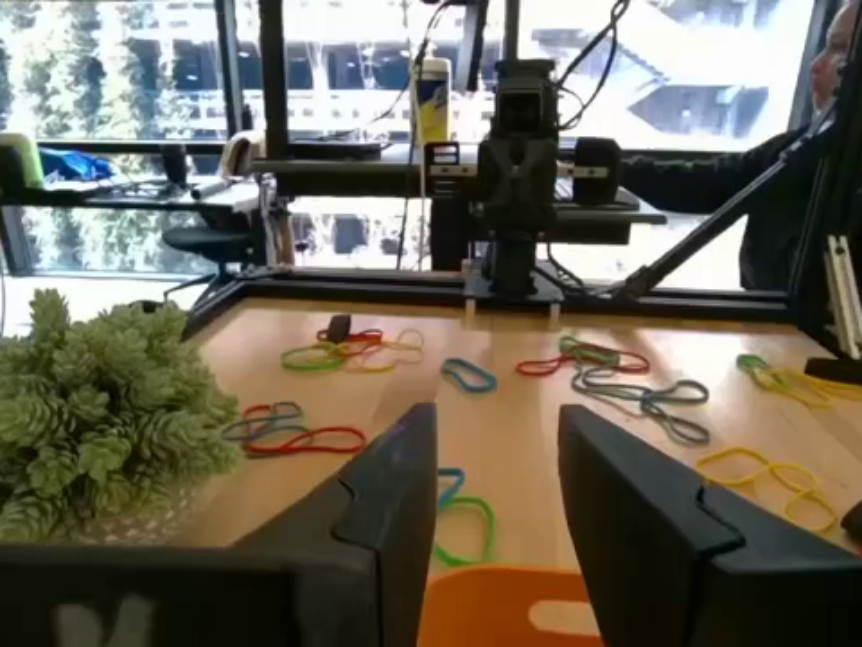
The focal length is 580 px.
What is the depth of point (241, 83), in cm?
280.3
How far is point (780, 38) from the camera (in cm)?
253.1
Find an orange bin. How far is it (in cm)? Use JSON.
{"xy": [482, 599], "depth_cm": 22.2}
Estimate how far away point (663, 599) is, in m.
0.067
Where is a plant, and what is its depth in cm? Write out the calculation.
Position in the image: (74, 432)
Opposite edges: (2, 340), (107, 516)
Apparent span = sqrt((107 - 2)^2 + (516 - 340)^2) = 205 px
Physical span ≈ 10.1 cm
Distance = focal length * physical span / apparent span = 580 * 10.1 / 205 = 28.6 cm
